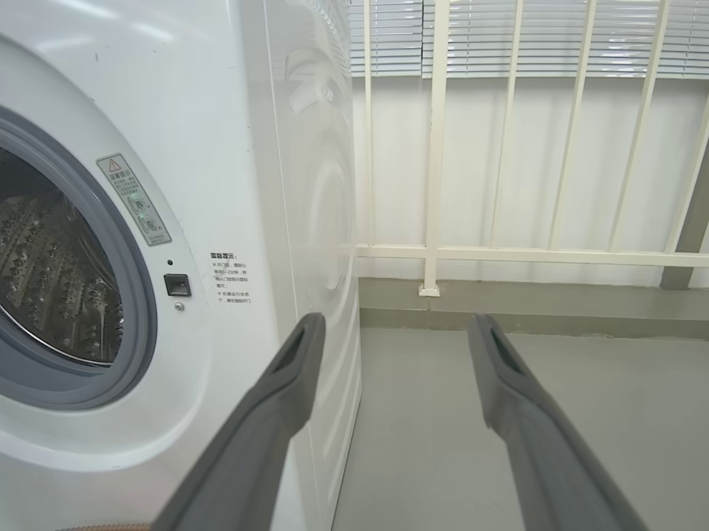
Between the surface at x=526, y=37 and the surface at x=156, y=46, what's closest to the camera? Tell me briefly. Looks like the surface at x=156, y=46.
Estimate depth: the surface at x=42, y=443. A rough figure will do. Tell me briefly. 0.46 m.
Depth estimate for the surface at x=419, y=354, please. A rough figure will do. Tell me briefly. I'd estimate 1.06 m.
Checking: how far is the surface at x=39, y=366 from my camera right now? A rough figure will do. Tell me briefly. It's about 0.48 m away.
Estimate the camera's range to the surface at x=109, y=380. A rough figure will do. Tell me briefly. It's 0.41 m away.
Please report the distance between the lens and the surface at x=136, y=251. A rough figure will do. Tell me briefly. Close to 0.35 m.
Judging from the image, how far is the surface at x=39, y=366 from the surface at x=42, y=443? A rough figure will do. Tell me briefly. 0.10 m
